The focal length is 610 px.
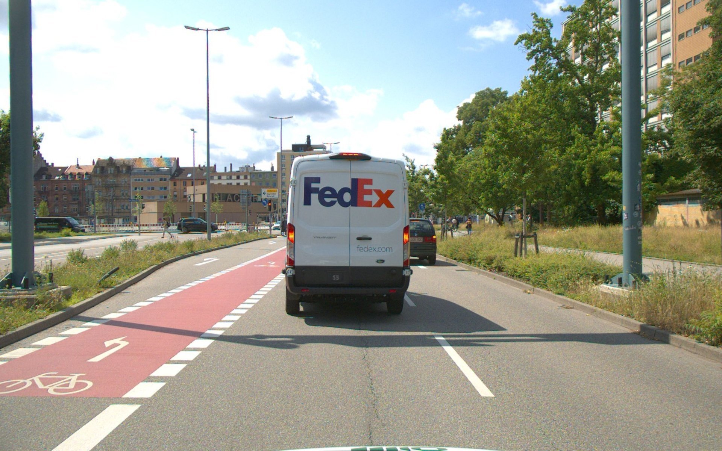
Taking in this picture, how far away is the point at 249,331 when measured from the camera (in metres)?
8.45

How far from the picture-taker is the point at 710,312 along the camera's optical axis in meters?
7.79

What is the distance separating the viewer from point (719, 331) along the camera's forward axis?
744 centimetres

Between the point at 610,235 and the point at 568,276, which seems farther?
the point at 610,235

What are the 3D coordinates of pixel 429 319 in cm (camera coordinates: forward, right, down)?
(975, 101, 150)

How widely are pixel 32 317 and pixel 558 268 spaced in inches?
416

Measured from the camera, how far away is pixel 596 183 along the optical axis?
40562 millimetres

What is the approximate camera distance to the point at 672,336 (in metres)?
8.07

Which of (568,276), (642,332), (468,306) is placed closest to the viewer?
(642,332)

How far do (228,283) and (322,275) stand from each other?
21.6 ft

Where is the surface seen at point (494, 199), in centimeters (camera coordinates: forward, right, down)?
(4254, 895, -151)

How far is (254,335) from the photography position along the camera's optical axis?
324 inches

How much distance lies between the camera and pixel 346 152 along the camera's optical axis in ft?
30.2

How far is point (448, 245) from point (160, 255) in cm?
1214

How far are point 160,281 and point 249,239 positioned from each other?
1145 inches

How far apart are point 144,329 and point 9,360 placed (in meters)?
2.09

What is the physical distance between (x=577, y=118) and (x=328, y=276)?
115ft

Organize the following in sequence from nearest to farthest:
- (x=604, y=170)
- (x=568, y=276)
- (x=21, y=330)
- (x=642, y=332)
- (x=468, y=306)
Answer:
1. (x=21, y=330)
2. (x=642, y=332)
3. (x=468, y=306)
4. (x=568, y=276)
5. (x=604, y=170)

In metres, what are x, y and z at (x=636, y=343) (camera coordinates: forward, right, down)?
(7.86, 3.48, 1.51)

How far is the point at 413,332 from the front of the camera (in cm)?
865

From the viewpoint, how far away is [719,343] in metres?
7.39

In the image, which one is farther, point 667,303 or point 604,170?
point 604,170

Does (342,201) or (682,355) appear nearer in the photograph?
(682,355)
